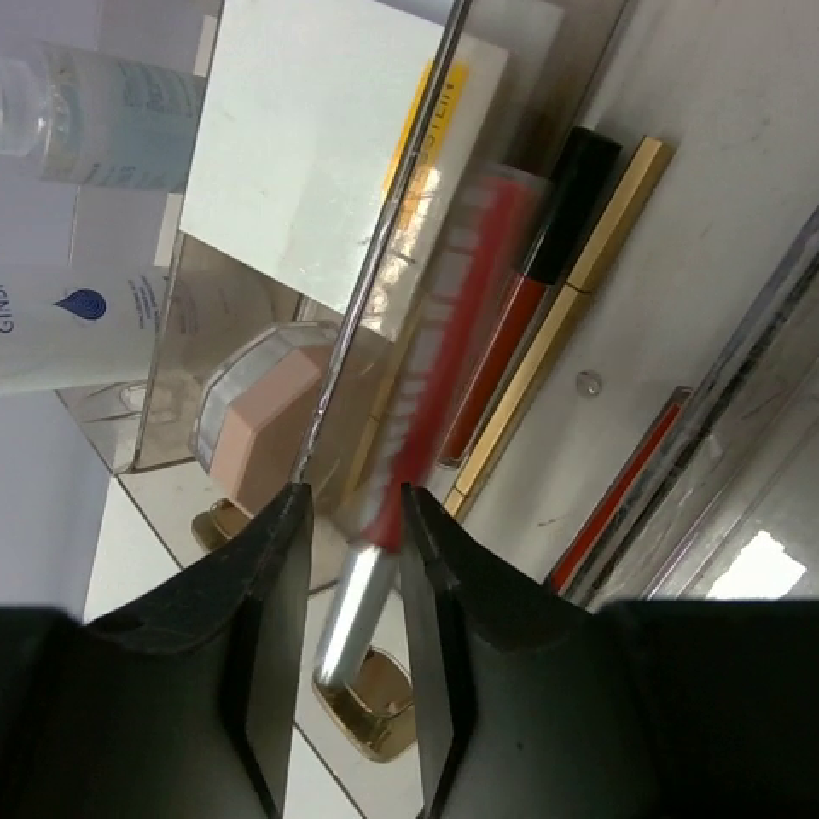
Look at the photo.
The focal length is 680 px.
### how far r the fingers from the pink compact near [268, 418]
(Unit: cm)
5 centimetres, roughly.

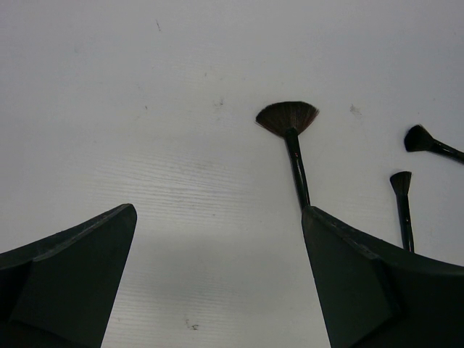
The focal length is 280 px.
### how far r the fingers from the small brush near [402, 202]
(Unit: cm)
34 centimetres, roughly.

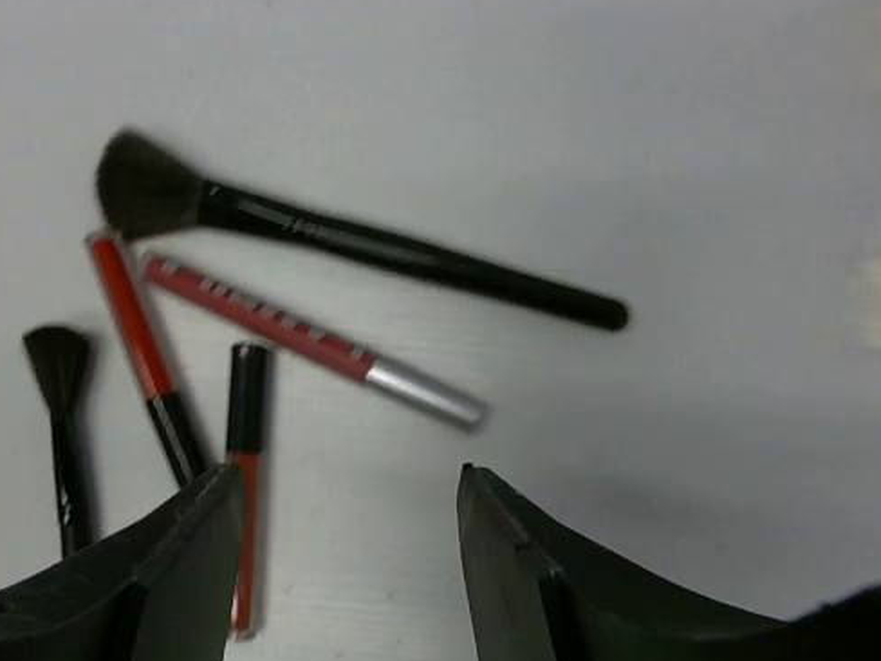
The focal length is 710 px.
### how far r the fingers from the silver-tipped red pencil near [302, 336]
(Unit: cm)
10 centimetres, roughly.

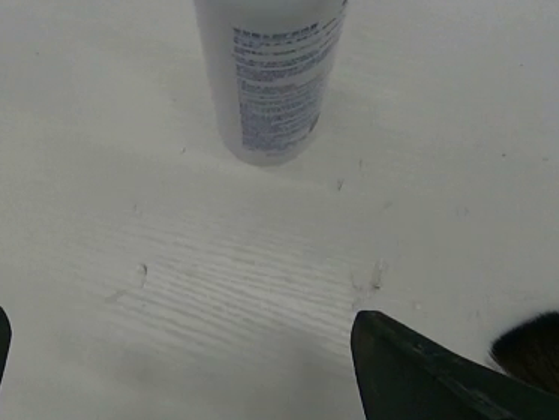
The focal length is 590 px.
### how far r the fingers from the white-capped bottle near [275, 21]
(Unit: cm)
8 centimetres, roughly.

